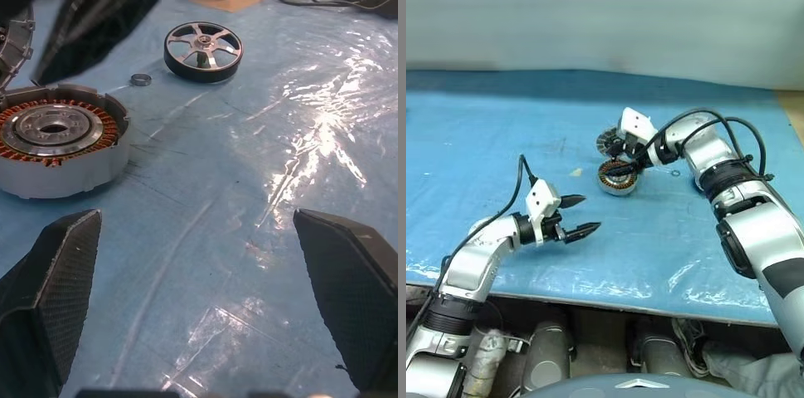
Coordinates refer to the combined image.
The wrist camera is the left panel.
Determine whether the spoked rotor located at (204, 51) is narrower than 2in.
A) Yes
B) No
B) No
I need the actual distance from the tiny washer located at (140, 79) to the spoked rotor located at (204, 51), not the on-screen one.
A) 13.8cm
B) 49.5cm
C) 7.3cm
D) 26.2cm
C) 7.3cm
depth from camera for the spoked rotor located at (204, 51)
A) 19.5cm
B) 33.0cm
B) 33.0cm
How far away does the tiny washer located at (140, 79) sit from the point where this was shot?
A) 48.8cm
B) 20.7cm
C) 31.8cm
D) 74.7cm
C) 31.8cm
